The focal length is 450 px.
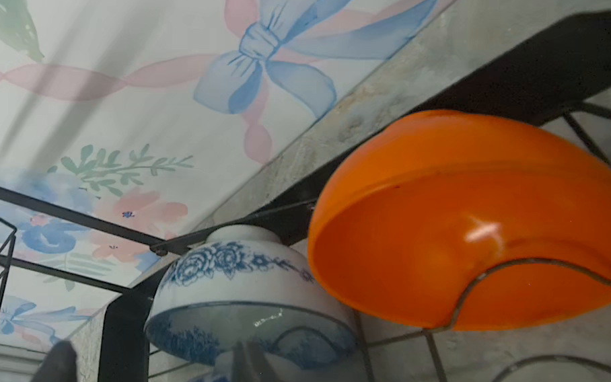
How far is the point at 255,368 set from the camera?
0.092m

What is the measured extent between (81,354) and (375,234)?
54.4 cm

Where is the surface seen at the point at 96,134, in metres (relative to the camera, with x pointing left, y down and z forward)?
(0.179, -0.043, 0.365)

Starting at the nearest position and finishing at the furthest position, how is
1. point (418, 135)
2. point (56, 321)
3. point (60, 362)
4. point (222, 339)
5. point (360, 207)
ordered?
point (60, 362)
point (418, 135)
point (360, 207)
point (222, 339)
point (56, 321)

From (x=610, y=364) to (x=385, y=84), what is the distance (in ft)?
0.583

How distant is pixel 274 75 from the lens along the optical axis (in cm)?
35.8

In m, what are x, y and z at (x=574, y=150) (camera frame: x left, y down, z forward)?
(-0.080, -0.014, 0.178)

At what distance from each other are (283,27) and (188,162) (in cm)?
15.9

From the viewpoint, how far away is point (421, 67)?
1.059 ft

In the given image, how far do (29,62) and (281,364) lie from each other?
26.6 centimetres

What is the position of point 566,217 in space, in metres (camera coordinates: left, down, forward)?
(-0.086, 0.006, 0.202)

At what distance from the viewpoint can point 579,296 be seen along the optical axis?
22.0cm

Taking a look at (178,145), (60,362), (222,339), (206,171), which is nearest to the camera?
(60,362)

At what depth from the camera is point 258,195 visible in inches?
16.23

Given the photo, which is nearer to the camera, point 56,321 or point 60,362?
point 60,362

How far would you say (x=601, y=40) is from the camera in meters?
0.195

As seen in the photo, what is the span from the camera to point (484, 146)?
172mm

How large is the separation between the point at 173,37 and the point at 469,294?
223mm

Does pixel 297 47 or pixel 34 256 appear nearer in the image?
pixel 297 47

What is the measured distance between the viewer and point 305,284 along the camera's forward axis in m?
0.250

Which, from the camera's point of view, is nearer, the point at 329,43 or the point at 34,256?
the point at 329,43

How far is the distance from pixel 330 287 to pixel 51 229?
1.207ft

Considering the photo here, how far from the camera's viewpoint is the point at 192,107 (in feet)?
1.197
